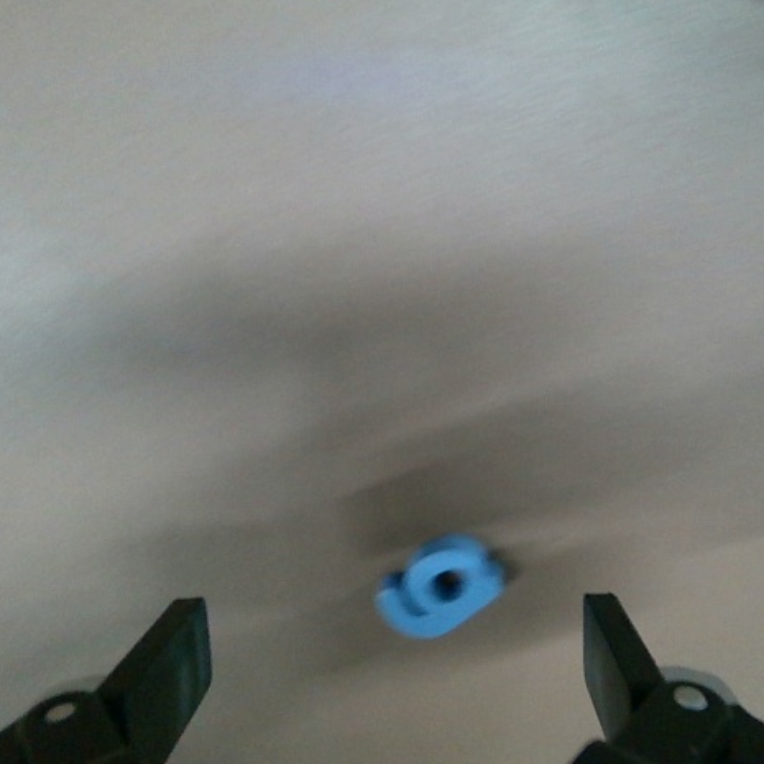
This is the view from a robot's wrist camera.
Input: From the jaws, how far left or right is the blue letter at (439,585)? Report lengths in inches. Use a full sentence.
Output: The left/right gap between the gripper fingers and the blue letter at (439,585) measures 0.4 inches to the right.
